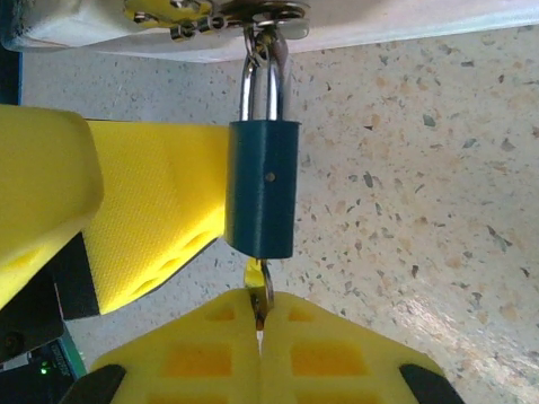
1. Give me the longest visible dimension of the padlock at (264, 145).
around 1.6 in
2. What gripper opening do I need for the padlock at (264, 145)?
around 0.5 in
